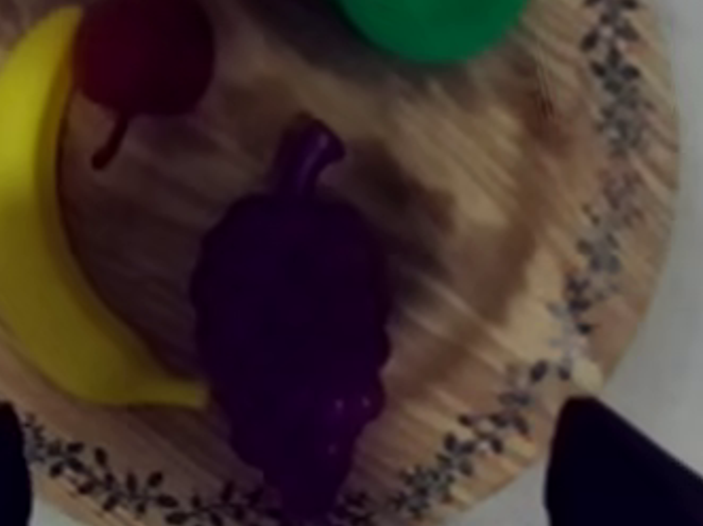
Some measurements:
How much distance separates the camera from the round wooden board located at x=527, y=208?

approx. 28.4 cm

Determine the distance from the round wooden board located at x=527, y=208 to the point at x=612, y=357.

approx. 6.3 cm

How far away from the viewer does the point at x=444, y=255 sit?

approx. 28.8 cm

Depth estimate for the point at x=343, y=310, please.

approx. 25.2 cm

